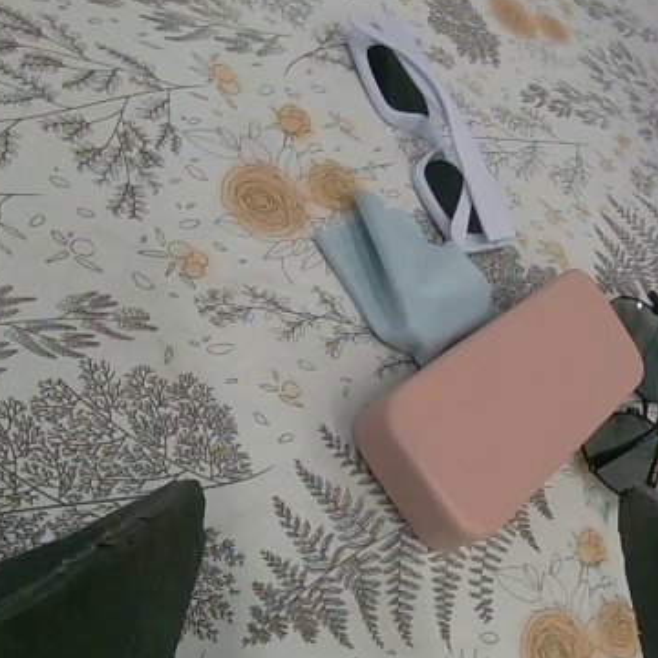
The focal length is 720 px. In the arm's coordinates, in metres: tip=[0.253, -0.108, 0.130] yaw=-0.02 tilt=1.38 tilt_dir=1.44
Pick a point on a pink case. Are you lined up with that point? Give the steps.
Pink case: pixel (463, 441)
Where the gripper would land if lowered vertically: (230, 607)
Error right in the picture ≈ 0.075 m
Error up in the picture ≈ 0.068 m
Picture right, in the arm's axes = (cos(yaw), sin(yaw)) = (cos(-0.02), sin(-0.02)) = (1.000, -0.020)
Picture up, in the arm's axes = (-sin(yaw), cos(yaw)) = (0.020, 1.000)
Move = error right × picture right + error up × picture up = 0.075 × (1.000, -0.020) + 0.068 × (0.020, 1.000) = (0.076, 0.067) m
Goal = tip + move = (0.253, -0.108) + (0.076, 0.067) = (0.329, -0.041) m
Length of the move = √(0.076² + 0.067²) = 0.101 m
Lined up (within 0.02 m)? 0.101 ≥ 0.02, so no
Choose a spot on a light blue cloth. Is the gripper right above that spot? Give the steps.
Light blue cloth: pixel (419, 291)
Where the gripper would land if lowered vertically: (230, 607)
Error right in the picture ≈ 0.064 m
Error up in the picture ≈ 0.147 m
Picture right, in the arm's axes = (cos(yaw), sin(yaw)) = (cos(-0.02), sin(-0.02)) = (1.000, -0.020)
Picture up, in the arm's axes = (-sin(yaw), cos(yaw)) = (0.020, 1.000)
Move = error right × picture right + error up × picture up = 0.064 × (1.000, -0.020) + 0.147 × (0.020, 1.000) = (0.067, 0.146) m
Goal = tip + move = (0.253, -0.108) + (0.067, 0.146) = (0.320, 0.038) m
Length of the move = √(0.067² + 0.146²) = 0.161 m
Lined up (within 0.02 m)? 0.161 ≥ 0.02, so no
